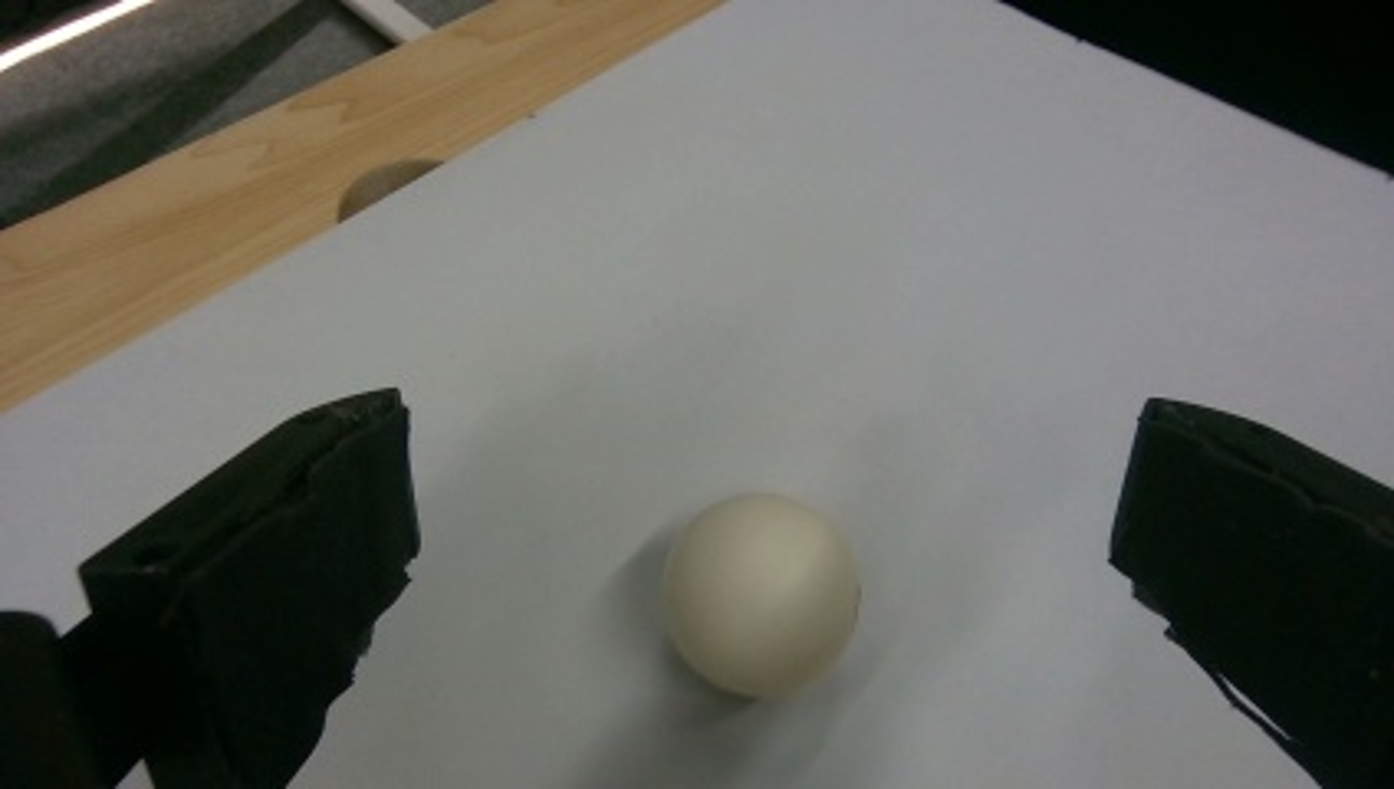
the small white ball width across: 38 millimetres.
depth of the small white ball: 131 millimetres.
